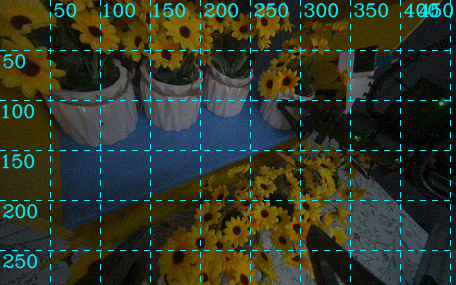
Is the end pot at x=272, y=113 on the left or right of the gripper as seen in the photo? That's right.
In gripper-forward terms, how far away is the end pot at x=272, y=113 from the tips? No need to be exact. The end pot at x=272, y=113: 25 cm.
